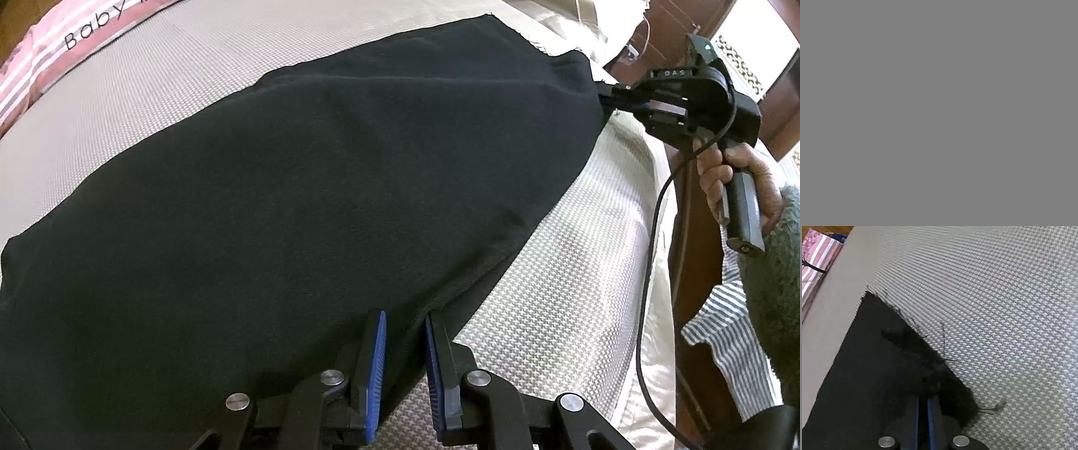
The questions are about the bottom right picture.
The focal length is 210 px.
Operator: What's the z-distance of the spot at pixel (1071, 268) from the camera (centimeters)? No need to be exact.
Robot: Maybe 11 centimeters.
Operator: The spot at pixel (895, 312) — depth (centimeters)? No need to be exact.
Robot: It's 19 centimeters away.
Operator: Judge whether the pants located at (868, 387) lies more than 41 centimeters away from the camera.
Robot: No.
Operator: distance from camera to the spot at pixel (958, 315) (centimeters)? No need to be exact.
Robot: Estimated at 15 centimeters.
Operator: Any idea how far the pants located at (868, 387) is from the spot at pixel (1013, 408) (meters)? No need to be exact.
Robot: That's roughly 0.13 meters.
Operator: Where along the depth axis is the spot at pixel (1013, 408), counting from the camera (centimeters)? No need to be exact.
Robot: It's about 11 centimeters away.
